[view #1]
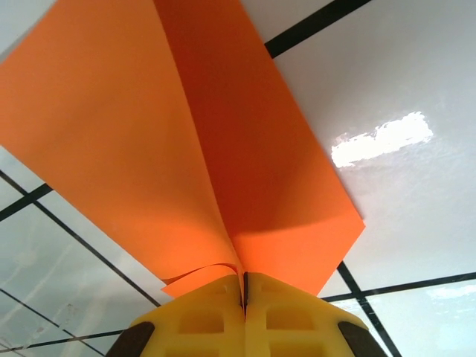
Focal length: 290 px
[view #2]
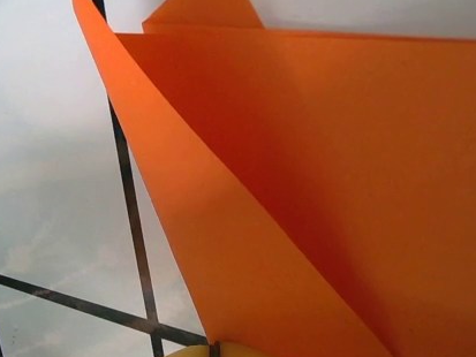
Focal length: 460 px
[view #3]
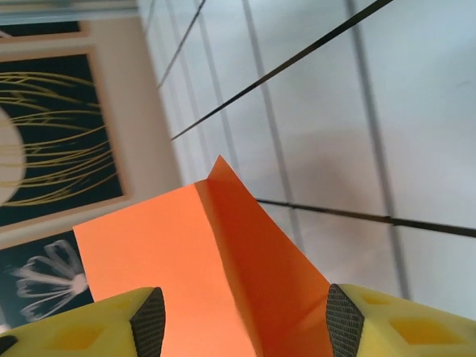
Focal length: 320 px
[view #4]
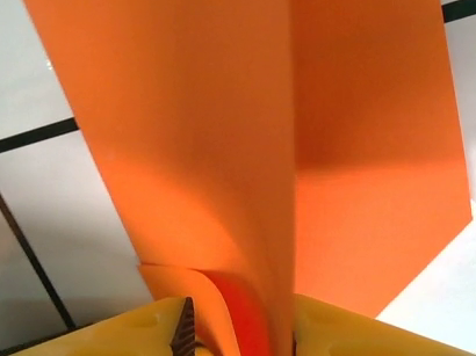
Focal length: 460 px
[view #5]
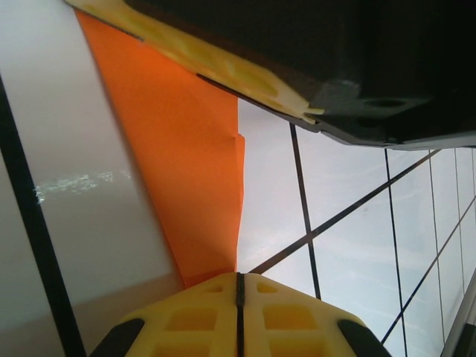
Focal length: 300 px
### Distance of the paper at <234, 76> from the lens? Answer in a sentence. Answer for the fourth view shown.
It's roughly 107 millimeters from the lens.

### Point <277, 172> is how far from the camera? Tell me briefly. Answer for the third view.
Somewhere near 261 millimeters.

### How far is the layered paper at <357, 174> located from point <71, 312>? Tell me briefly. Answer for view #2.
~97 millimeters

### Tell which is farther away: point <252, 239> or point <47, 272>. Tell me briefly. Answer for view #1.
Point <47, 272>.

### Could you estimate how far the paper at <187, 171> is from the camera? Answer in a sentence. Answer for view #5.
It's roughly 90 millimeters from the lens.

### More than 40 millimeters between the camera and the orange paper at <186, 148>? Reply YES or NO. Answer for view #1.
YES

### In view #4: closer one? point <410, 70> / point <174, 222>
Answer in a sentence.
Pretty sure it's point <410, 70>.

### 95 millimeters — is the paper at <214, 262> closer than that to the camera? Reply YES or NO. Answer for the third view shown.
NO

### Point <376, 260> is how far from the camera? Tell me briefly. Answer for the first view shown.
Roughly 106 millimeters from the viewpoint.

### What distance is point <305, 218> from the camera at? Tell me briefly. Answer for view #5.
Around 136 millimeters.

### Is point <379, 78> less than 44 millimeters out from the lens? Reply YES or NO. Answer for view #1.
NO

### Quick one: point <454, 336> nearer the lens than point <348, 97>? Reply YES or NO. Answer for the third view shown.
YES

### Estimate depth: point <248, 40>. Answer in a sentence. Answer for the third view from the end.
It's 250 millimeters away.

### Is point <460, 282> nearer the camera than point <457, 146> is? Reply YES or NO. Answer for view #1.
NO

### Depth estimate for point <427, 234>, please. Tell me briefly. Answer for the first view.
Roughly 94 millimeters.

